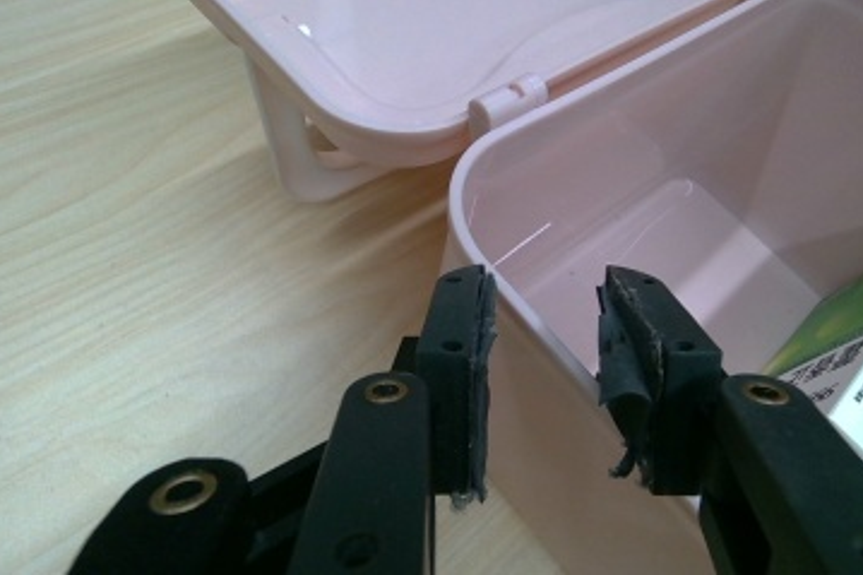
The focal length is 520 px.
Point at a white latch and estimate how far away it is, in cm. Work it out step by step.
Position in the image: (510, 99)
Edge pixels: (469, 122), (544, 83)
Span in the image = sqrt((544 - 469)^2 + (122 - 83)^2) = 85 px
Actual span: about 2.0 cm
Depth = focal length * actual span / span in the image = 520 * 2.0 / 85 = 12.2 cm
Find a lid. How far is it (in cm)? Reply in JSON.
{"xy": [383, 63], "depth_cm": 16.8}
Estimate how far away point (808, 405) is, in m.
0.069
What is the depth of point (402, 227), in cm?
25.4
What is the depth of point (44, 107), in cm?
24.0
